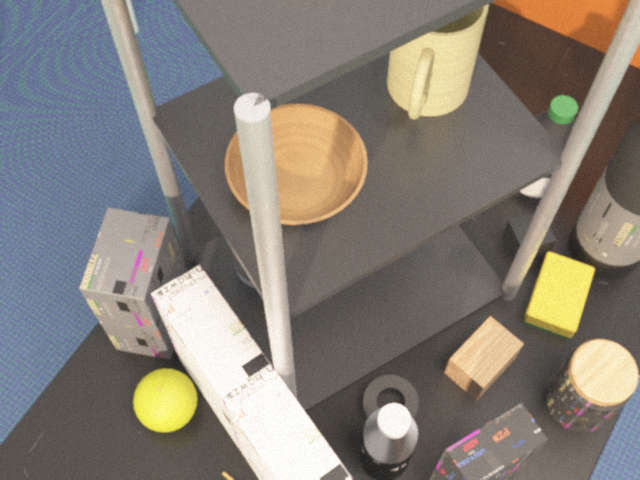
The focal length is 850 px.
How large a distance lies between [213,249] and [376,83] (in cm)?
34.4

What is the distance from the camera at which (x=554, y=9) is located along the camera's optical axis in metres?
1.19

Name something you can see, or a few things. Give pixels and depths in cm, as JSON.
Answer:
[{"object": "bottle", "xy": [388, 443], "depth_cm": 81.2}, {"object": "mug", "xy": [440, 66], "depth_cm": 72.4}]

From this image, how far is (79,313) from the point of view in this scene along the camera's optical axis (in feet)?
5.73

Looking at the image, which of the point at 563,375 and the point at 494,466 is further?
the point at 563,375

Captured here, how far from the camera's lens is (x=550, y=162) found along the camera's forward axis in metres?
0.76

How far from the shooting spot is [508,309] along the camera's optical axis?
1020 millimetres

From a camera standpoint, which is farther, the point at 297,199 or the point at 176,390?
the point at 176,390

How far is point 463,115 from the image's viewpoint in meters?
0.79

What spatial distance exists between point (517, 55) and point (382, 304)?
0.43m

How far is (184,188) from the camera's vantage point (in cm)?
188.3

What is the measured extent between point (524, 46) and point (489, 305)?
0.41 meters

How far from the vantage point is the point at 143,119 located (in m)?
0.79

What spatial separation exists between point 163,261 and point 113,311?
0.07 metres

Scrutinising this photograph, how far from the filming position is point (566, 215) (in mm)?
1079

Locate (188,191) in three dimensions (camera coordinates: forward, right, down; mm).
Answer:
(1879, -289, -107)

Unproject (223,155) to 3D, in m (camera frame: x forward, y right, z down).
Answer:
(0.768, -0.087, -0.076)

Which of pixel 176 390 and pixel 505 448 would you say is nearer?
pixel 505 448
